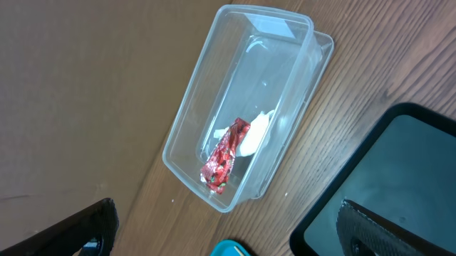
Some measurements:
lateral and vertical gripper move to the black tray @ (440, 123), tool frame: right: 27.0 centimetres, then down: 4.5 centimetres
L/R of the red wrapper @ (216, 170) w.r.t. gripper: left
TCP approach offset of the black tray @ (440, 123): 19.5 centimetres
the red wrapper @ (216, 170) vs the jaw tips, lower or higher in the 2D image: higher
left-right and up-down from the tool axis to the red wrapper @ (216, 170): left: 1.9 centimetres, then down: 16.8 centimetres
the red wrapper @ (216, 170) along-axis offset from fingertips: 26.8 centimetres
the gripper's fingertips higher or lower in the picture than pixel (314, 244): higher
